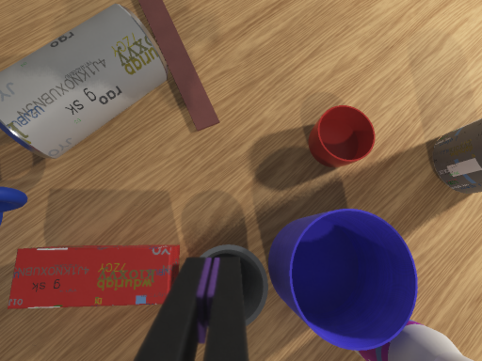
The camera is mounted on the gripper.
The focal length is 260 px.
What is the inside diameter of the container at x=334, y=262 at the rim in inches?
3.3 inches
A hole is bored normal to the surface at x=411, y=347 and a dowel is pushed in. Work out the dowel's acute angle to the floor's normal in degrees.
65 deg
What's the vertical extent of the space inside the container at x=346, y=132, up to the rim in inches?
0.9 inches
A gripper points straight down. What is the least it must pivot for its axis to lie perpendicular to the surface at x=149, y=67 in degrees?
66 deg
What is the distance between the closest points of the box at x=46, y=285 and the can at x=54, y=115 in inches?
2.6 inches
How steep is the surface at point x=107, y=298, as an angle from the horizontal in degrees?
0 deg
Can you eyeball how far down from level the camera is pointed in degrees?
77 deg
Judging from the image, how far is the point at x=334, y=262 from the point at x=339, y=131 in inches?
4.9 inches
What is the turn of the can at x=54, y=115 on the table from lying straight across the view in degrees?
43 deg
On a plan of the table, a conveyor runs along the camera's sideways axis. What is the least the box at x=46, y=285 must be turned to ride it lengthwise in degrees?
0 deg
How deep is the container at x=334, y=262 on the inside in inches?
2.6 inches
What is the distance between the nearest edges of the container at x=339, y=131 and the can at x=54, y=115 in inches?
5.5 inches
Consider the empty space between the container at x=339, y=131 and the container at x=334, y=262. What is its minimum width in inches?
1.9 inches
